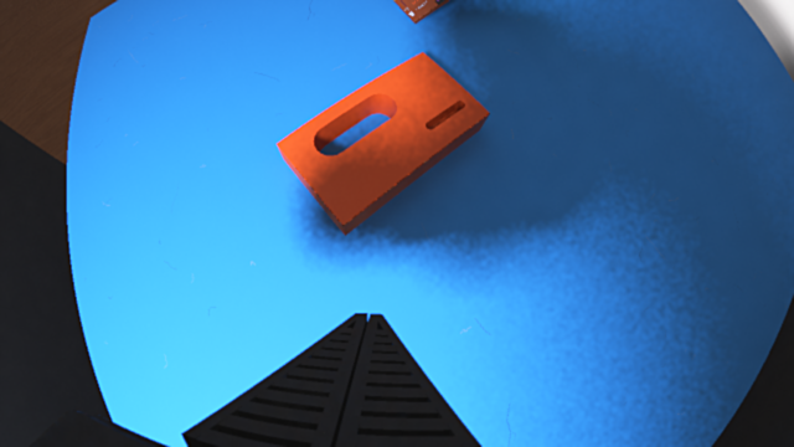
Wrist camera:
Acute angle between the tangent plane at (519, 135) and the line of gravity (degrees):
90 degrees
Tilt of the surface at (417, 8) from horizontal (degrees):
31 degrees
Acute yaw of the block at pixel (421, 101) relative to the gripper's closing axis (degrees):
43 degrees
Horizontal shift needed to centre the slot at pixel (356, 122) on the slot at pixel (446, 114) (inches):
2in
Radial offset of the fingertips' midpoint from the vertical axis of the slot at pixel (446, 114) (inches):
5in
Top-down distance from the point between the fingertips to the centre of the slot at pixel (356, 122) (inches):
4in
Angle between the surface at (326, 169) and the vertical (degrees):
90 degrees
